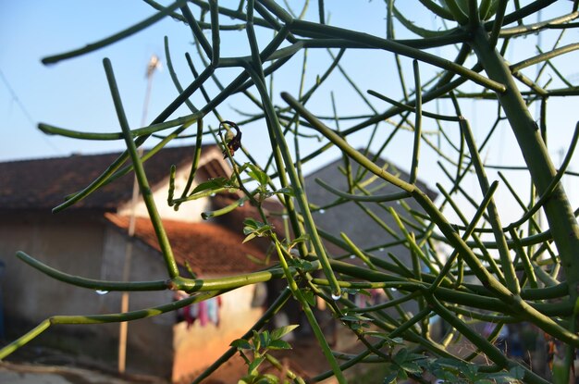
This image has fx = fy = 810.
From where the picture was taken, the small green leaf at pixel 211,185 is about 52.0cm away.
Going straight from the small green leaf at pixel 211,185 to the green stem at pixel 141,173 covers 4.8cm.
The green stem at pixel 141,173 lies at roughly 49.3cm from the camera.
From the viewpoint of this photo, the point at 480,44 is 54.5cm away.
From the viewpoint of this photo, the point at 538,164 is 53.5cm away.
